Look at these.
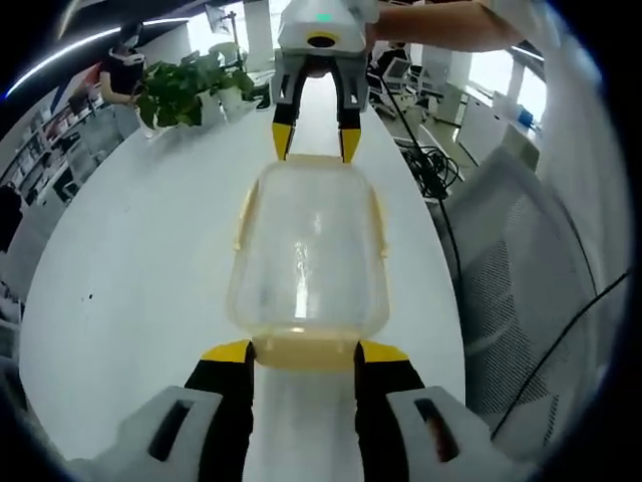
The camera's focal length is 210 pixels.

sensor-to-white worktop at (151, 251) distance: 27.8 cm
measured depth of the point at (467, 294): 22.9 cm
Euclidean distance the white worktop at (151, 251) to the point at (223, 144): 32.4 cm
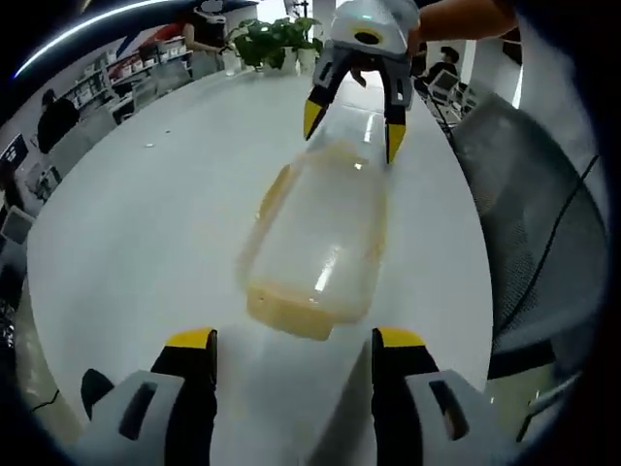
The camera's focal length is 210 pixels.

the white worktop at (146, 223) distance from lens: 19.4 cm
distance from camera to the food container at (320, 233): 17.9 cm
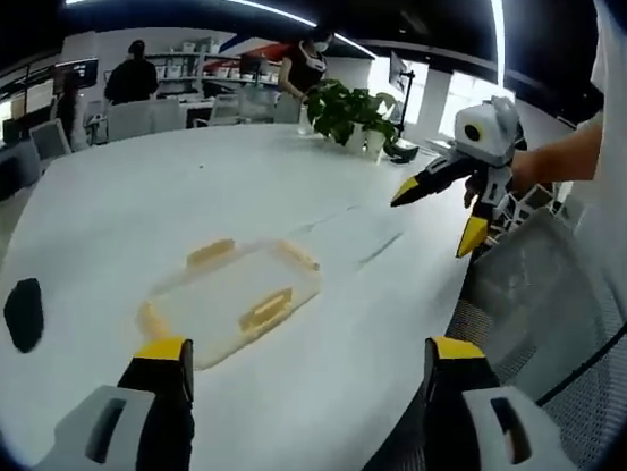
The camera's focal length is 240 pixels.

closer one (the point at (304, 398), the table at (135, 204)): the point at (304, 398)
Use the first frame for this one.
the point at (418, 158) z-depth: 58.3 cm
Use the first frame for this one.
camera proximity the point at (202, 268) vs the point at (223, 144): the point at (202, 268)
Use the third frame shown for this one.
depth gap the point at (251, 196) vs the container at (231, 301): 19.9 cm
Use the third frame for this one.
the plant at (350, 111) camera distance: 75.2 cm
